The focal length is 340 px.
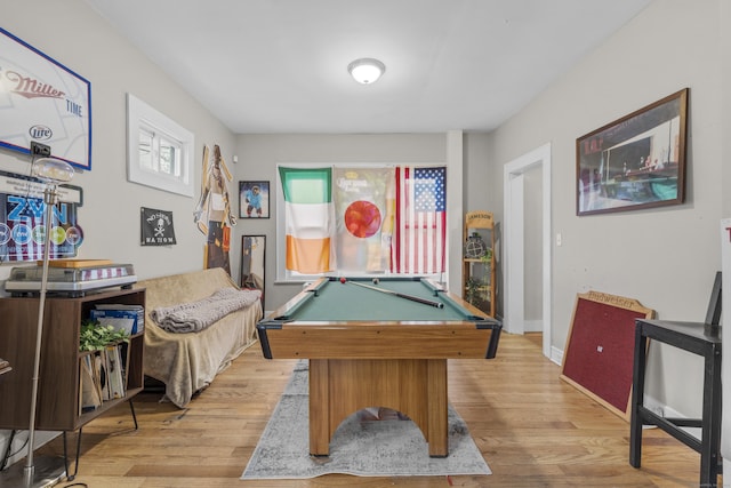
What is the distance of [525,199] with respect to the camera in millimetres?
4324

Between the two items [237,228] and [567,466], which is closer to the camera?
[567,466]

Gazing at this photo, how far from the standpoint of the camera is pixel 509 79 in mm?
3100

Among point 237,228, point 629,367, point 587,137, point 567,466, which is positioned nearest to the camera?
point 567,466

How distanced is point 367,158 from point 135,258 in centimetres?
303

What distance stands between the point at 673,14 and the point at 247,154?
4.43m

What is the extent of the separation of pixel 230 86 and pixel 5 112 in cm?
187

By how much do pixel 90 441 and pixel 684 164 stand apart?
12.2 feet

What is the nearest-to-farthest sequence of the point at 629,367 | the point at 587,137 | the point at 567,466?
1. the point at 567,466
2. the point at 629,367
3. the point at 587,137

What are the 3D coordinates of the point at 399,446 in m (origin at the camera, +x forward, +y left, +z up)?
(1.84, -0.18, -1.11)

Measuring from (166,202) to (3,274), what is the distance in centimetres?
151

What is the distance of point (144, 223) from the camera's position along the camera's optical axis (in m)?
2.79

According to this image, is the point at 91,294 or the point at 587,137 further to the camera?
the point at 587,137

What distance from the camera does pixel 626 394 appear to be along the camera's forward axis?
2162 millimetres

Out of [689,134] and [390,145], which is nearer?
[689,134]

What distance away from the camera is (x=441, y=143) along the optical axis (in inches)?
185

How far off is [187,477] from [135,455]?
0.41 m

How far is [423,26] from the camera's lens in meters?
2.35

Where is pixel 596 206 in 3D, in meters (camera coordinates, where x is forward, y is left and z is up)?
(2.60, -1.79, 0.29)

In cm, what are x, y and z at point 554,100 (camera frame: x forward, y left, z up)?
(316, -178, 135)

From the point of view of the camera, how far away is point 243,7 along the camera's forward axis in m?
2.14

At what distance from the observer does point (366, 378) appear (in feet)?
5.74

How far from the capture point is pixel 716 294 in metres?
1.64
